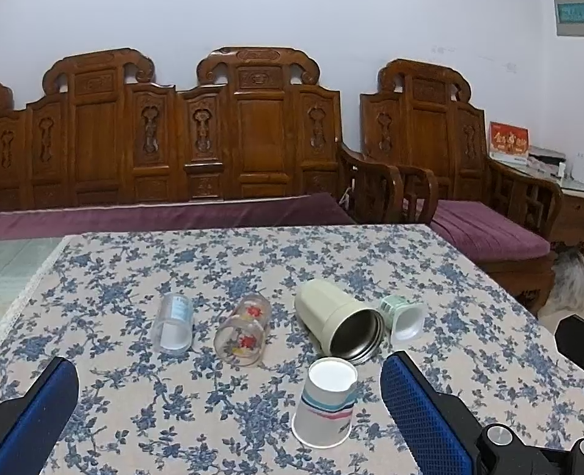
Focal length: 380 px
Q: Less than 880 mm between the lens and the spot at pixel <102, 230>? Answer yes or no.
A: No
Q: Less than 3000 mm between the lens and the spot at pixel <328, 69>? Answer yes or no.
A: Yes
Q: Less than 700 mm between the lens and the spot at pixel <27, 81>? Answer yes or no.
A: No
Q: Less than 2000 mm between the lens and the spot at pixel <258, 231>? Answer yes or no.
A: Yes
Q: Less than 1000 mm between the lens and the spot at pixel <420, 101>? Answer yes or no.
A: No
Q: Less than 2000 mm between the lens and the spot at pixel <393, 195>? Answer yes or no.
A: Yes
